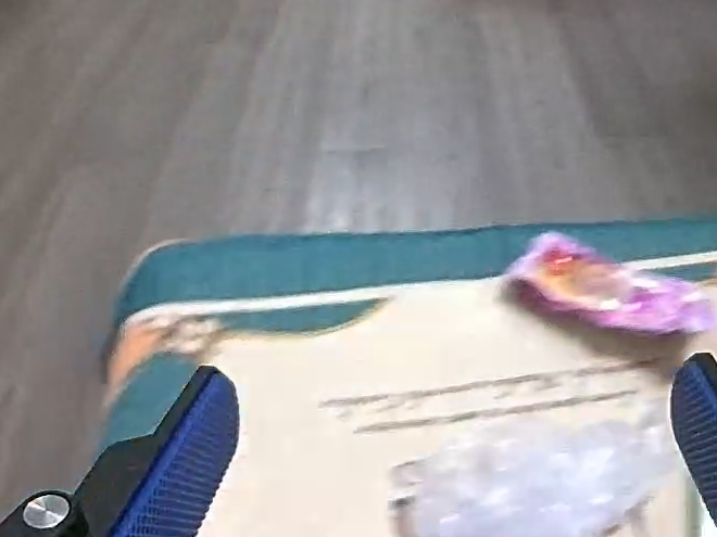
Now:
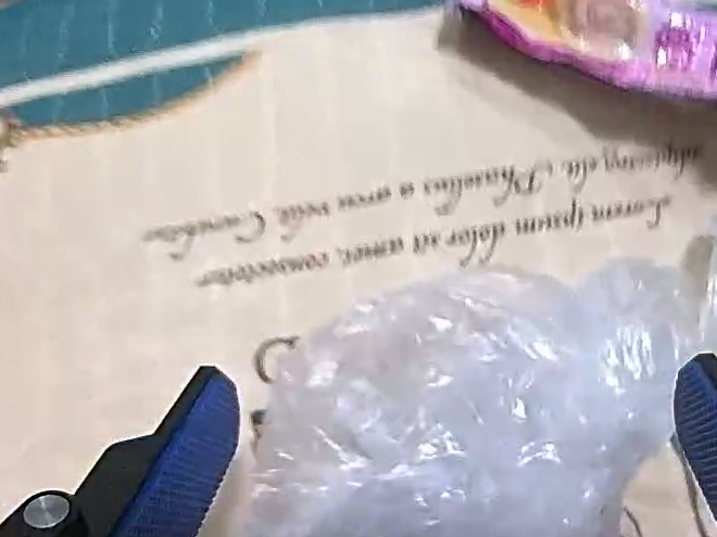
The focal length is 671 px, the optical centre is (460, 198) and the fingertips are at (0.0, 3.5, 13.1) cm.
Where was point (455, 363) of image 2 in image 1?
[512, 464]
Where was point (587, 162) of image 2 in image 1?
[588, 370]
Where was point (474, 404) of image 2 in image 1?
[523, 482]
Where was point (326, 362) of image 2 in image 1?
[438, 471]
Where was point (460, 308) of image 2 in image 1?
[514, 438]
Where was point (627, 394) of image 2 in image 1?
[602, 488]
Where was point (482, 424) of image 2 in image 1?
[529, 491]
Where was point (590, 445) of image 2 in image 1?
[589, 504]
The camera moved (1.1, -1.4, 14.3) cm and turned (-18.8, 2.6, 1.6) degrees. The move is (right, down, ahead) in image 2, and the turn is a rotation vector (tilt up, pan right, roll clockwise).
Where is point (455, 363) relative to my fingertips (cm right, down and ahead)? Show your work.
In image 1: (512, 464)
Lens distortion: too large to triangulate
Estimated depth ≈ 14.5 cm
Right of the camera = (x − centre x) × depth ÷ focal length = (455 − 460) × 14.5 ÷ 671 = -0.1 cm
Down from the camera = (y − centre y) × depth ÷ focal length = (363 − 198) × 14.5 ÷ 671 = 3.6 cm
Offset = (right, down, depth) − fingertips = (-0.1, 3.6, 14.5) − (0.0, 3.5, 13.1) = (-0.1, 0.1, 1.4) cm
If I closed now, would that point be between the fingertips? maybe
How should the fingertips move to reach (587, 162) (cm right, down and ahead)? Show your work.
In image 1: (588, 370)
Lens distortion: too large to triangulate
Estimated depth ≈ 19.6 cm
Right of the camera = (x − centre x) × depth ÷ focal length = (587 − 460) × 19.6 ÷ 671 = 3.7 cm
Down from the camera = (y − centre y) × depth ÷ focal length = (162 − 198) × 19.6 ÷ 671 = -1.1 cm
Offset = (right, down, depth) − fingertips = (3.7, -1.1, 19.6) − (0.0, 3.5, 13.1) = (3.7, -4.6, 6.5) cm
If I closed now, would that point be between the fingertips? no
